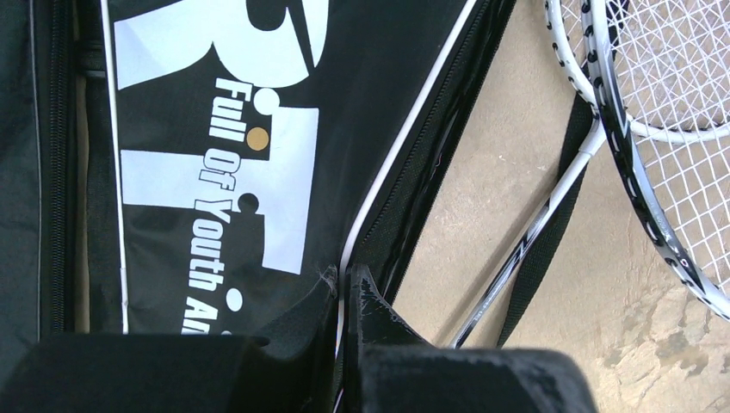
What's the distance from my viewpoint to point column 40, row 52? Roughly 17.3 cm
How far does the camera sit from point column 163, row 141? Roughly 19.6 cm
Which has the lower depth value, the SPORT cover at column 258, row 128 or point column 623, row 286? The SPORT cover at column 258, row 128
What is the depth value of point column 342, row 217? Roughly 20.7 cm
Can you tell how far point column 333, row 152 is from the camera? Roughly 20.2 cm
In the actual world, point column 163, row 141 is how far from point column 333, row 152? Roughly 9.1 cm
